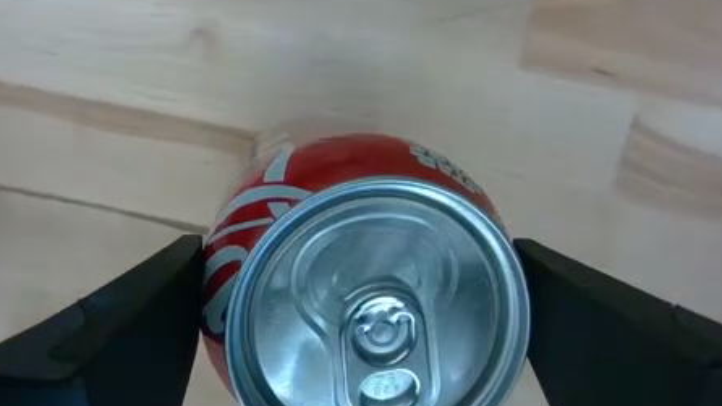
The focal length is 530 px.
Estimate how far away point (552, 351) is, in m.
0.089
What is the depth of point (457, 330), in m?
0.094
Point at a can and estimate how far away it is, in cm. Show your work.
Position in the image: (365, 311)
Edge pixels: (204, 294), (525, 294)
Size in pixels = 525 - 204 = 321 px
True size ≈ 5.9 cm
Depth = focal length * true size / size in pixels = 530 * 5.9 / 321 = 9.7 cm
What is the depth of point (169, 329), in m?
0.081
